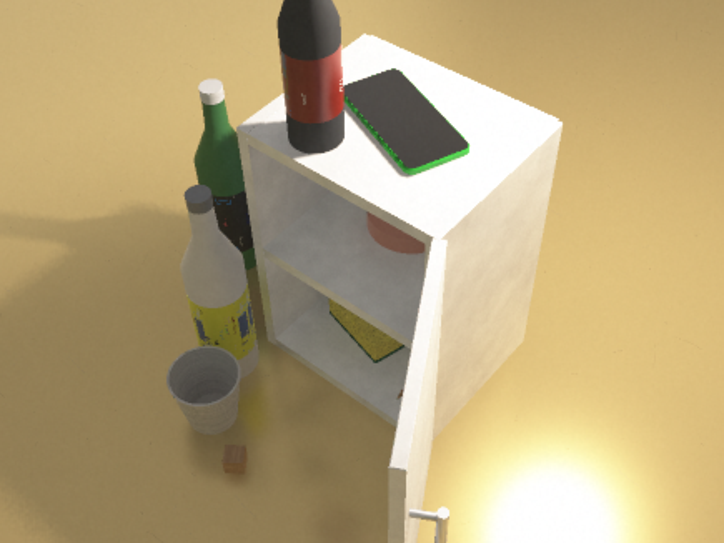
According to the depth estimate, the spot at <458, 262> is 95.9 cm from the camera.
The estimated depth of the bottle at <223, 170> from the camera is 122.9 cm.
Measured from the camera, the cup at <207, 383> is 121.0 cm away.
